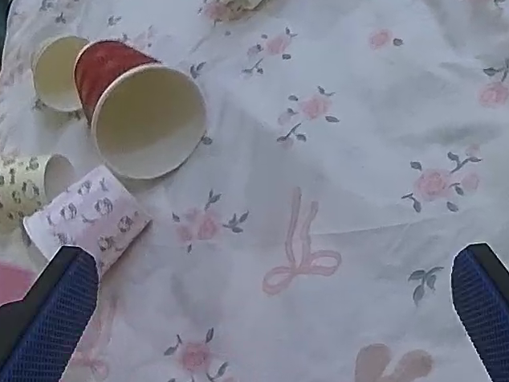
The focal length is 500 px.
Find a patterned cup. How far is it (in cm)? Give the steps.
Location: (144, 109)
Edges: (90, 121), (196, 85)
Apparent span = √((196 − 90)² + (121 − 85)²) = 112 px
Actual span ≈ 7.9 cm
Distance = focal length × actual span / apparent span = 500 × 7.9 / 112 = 35.3 cm
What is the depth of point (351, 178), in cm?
29.7
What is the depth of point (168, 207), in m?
0.344
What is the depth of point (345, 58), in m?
0.353
